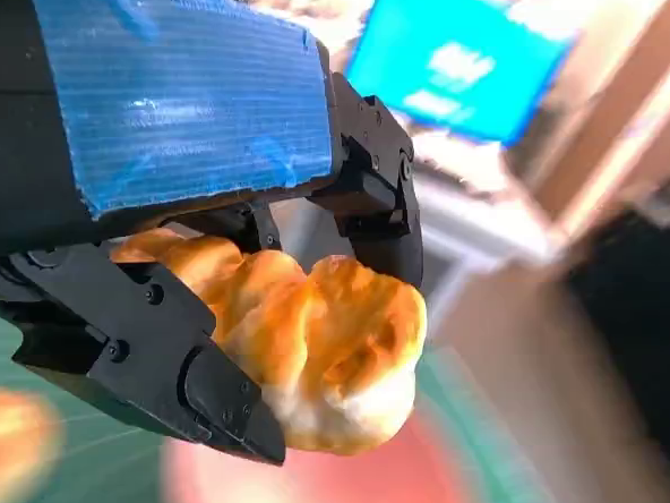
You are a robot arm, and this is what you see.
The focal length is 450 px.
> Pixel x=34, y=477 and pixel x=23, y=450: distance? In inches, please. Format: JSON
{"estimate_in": 0.8}
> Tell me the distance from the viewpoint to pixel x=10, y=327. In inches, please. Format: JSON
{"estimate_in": 14.7}
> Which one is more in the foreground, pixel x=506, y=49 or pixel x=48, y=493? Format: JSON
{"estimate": "pixel x=48, y=493"}
